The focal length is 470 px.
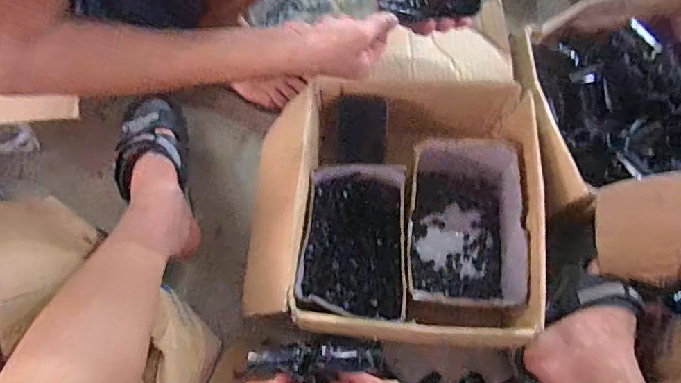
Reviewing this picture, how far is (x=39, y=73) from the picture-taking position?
1.333 feet

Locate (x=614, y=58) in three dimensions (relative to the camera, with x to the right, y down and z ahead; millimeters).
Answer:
(386, -187, 661)

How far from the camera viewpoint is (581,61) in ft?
2.249

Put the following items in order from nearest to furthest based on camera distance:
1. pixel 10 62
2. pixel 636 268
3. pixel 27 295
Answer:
1. pixel 10 62
2. pixel 27 295
3. pixel 636 268

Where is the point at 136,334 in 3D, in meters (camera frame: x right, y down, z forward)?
(-0.224, 0.157, 0.515)

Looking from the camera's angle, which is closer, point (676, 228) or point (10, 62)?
point (10, 62)

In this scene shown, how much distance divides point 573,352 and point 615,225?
0.156 m

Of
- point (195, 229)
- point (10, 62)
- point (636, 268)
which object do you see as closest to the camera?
point (10, 62)

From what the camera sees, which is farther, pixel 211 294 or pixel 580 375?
pixel 211 294

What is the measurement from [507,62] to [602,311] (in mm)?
333

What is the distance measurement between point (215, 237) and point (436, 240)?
13.09 inches

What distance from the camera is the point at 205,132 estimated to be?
2.481 feet

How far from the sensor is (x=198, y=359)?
585 millimetres

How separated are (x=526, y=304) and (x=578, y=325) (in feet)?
0.255

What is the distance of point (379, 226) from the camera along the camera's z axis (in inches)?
24.80

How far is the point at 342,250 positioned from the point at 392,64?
0.855ft

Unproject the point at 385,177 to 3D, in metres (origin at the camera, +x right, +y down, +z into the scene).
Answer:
(0.061, -0.018, 0.633)

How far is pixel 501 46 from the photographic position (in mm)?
631

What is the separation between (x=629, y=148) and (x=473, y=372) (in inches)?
14.22

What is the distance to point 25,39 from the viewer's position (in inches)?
15.61

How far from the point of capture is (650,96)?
62.6 centimetres

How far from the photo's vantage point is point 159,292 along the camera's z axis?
575 mm

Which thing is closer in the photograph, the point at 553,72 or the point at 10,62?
the point at 10,62
